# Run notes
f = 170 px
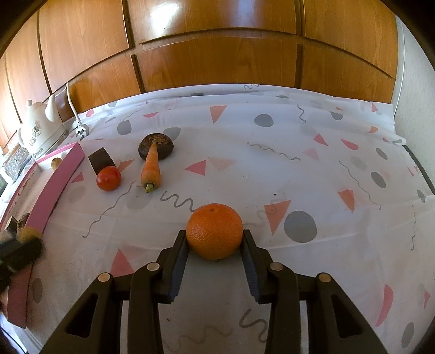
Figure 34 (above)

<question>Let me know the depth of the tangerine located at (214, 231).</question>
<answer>~0.099 m</answer>
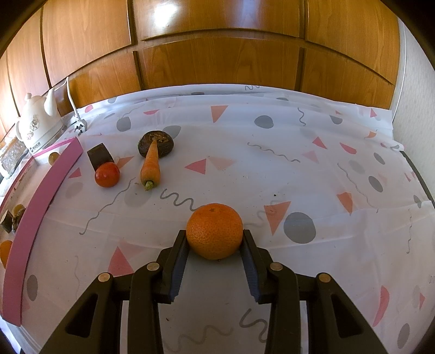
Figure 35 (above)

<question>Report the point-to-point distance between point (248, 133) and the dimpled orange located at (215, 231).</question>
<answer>~0.166 m</answer>
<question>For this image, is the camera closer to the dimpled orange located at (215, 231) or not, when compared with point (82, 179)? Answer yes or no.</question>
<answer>yes</answer>
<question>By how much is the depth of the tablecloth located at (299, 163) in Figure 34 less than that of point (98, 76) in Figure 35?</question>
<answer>0.122 m</answer>
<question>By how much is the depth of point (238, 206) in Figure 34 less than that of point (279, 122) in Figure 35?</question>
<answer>0.088 m</answer>
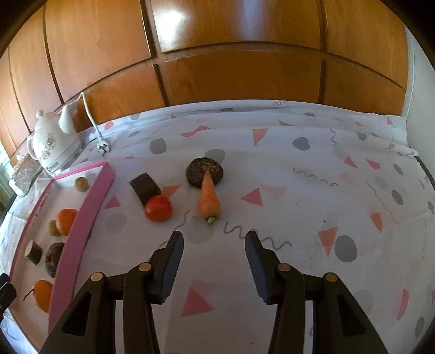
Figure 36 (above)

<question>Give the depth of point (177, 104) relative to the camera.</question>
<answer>~0.371 m</answer>
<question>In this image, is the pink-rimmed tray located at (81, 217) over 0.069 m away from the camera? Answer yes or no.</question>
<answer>yes</answer>
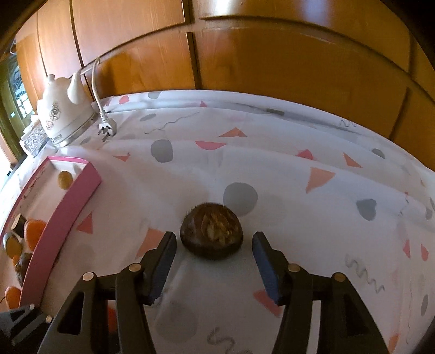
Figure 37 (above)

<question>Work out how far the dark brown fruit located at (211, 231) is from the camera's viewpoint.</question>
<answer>~0.109 m</answer>
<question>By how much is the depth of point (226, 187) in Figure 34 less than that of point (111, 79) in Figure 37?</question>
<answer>0.140 m</answer>
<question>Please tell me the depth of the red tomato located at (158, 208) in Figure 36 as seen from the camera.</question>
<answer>~0.165 m</answer>
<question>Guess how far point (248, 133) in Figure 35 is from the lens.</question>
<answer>~0.220 m</answer>
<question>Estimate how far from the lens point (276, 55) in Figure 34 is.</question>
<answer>~0.268 m</answer>
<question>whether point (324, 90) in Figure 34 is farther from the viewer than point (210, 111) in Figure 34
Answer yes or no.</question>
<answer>yes</answer>
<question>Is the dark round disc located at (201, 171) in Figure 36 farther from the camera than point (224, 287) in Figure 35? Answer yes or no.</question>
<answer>yes</answer>
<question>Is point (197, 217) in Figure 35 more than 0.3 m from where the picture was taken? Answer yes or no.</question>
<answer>no</answer>
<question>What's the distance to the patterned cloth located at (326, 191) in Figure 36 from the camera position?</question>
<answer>~0.175 m</answer>
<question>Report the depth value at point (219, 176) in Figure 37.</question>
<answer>~0.158 m</answer>
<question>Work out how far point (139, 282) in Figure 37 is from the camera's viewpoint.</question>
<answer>~0.066 m</answer>
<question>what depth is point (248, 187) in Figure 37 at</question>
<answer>~0.148 m</answer>
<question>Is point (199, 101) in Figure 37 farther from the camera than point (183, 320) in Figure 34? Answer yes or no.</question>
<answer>yes</answer>
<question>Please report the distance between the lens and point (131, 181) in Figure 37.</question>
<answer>~0.168 m</answer>
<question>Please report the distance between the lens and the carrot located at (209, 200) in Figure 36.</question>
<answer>~0.167 m</answer>
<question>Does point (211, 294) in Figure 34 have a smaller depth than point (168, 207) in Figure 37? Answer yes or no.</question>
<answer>yes</answer>
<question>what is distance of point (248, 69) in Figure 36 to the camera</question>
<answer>~0.294 m</answer>
